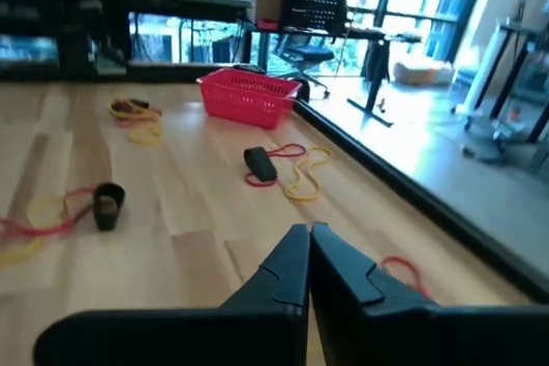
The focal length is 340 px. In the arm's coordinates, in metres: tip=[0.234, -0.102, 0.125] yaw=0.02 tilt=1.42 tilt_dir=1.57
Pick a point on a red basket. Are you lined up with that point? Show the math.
Red basket: pixel (247, 97)
Going straight down, the gripper lands: below the image
Error right in the image: about -0.054 m
Error up in the image: about 0.435 m
Image right, in the arm's axes = (cos(yaw), sin(yaw)) = (cos(0.02), sin(0.02)) = (1.000, 0.020)
Image up, in the arm's axes = (-sin(yaw), cos(yaw)) = (-0.020, 1.000)
Move = error right * image right + error up * image up = -0.054 * (1.000, 0.020) + 0.435 * (-0.020, 1.000) = (-0.063, 0.434) m
Goal = tip + move = (0.234, -0.102) + (-0.063, 0.434) = (0.171, 0.332) m
Distance to move = sqrt((-0.063)^2 + 0.434^2) = 0.439 m
Lined up (within 0.02 m)? 0.439 >= 0.02, so no
